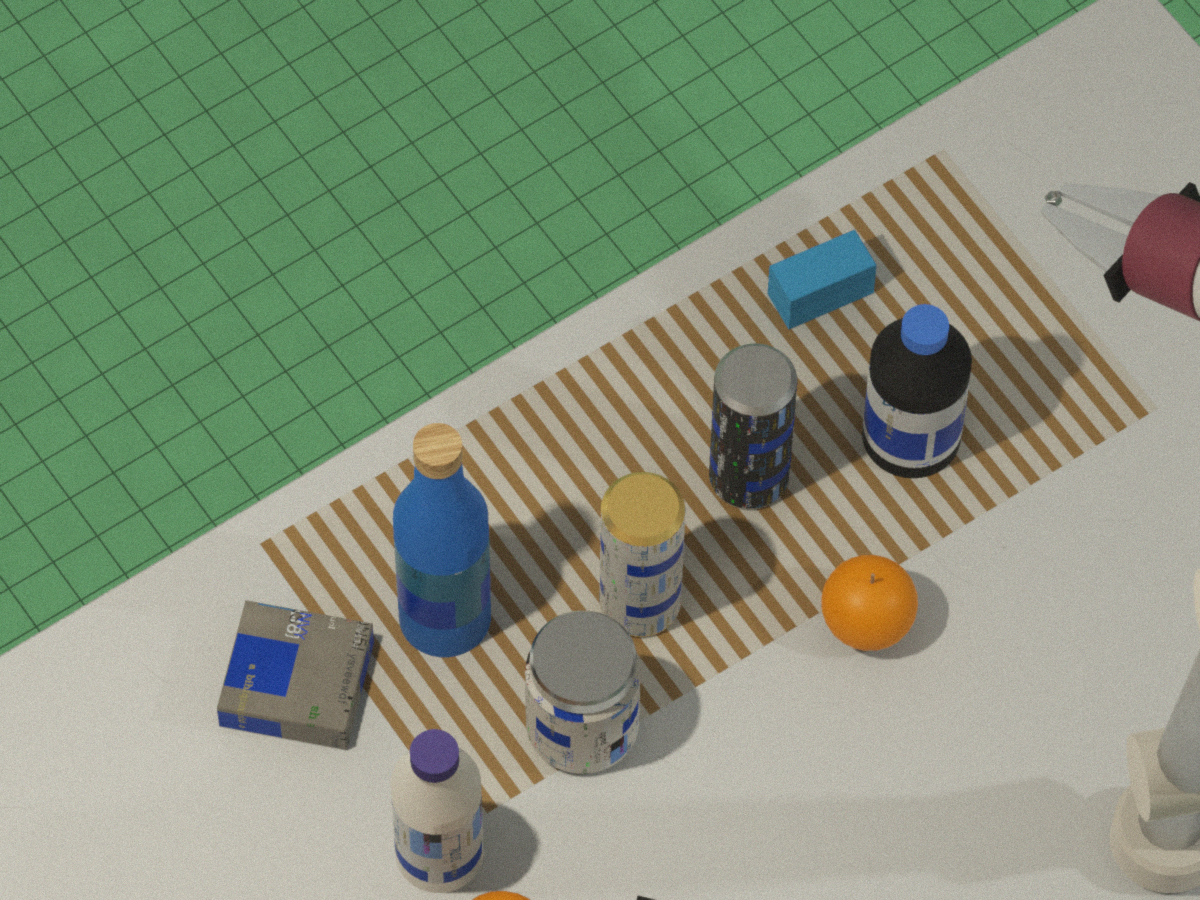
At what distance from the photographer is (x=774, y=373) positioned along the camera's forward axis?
318.0 cm

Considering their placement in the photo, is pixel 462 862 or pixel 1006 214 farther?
pixel 1006 214

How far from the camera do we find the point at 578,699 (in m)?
3.105

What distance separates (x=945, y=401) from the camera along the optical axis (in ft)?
10.543

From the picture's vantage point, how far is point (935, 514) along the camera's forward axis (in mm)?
3284

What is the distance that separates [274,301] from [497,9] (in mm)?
341

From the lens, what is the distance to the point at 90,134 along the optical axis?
4185 millimetres

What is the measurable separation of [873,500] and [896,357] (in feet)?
0.416

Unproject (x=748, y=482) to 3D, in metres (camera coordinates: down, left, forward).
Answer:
(0.021, -0.097, 3.248)

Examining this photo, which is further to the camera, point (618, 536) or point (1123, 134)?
point (1123, 134)

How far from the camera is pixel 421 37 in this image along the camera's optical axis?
4.235 metres

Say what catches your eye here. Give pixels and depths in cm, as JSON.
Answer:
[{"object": "jar", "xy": [582, 692], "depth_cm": 310.7}, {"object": "can", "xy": [752, 425], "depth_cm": 318.1}]

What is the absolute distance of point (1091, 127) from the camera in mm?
3430

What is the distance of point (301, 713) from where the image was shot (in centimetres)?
317.9

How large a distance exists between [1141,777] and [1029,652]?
195 millimetres

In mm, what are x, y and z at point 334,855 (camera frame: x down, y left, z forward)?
(257, 168, 3163)

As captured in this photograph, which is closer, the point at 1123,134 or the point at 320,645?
the point at 320,645

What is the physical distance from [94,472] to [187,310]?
0.167 meters
